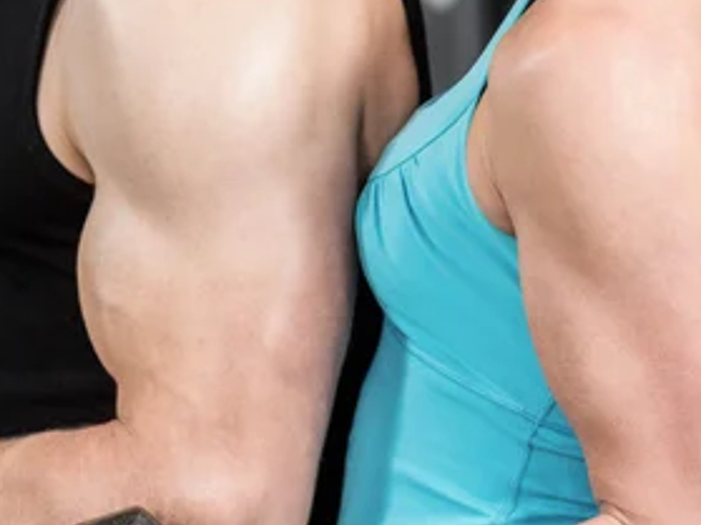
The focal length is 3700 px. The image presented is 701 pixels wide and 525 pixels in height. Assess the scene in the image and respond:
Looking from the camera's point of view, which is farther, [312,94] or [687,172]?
[312,94]

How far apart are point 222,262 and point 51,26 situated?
0.69ft

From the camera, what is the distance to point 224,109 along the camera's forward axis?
74.1 inches

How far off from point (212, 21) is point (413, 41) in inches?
8.8

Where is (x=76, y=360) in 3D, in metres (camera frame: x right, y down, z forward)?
(-0.16, 0.06, 2.13)

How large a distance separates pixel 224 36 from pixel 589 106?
0.33 metres

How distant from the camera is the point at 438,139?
180 cm

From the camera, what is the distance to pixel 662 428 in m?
1.67

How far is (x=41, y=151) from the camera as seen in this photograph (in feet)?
6.61

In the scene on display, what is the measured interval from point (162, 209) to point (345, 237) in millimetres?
105

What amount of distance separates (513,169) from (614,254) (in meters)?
0.07

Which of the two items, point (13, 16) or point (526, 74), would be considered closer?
point (526, 74)

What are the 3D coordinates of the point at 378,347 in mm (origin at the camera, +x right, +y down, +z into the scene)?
(15, 46, 2001)

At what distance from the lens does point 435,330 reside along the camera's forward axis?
185 cm

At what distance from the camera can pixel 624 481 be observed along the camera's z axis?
1.69 meters

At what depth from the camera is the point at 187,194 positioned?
189cm

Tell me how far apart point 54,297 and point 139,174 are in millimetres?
228

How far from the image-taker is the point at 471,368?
6.03ft

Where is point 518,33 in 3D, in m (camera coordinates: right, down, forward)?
(0.08, -0.10, 1.70)

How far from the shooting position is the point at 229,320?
190cm
